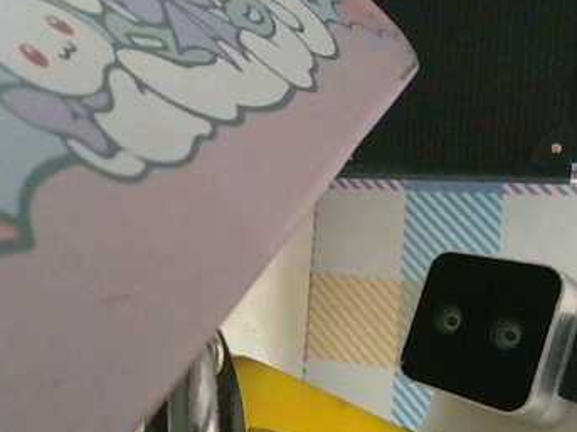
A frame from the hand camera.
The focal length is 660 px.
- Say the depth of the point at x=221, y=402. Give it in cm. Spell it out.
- eight centimetres
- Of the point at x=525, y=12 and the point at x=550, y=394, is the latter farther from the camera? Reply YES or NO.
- NO
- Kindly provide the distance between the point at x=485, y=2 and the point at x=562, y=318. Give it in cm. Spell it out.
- thirty-three centimetres
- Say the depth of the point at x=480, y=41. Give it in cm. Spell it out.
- forty-seven centimetres
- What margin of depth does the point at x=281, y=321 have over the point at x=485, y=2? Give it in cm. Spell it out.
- nine centimetres
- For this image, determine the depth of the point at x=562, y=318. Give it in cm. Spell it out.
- nineteen centimetres
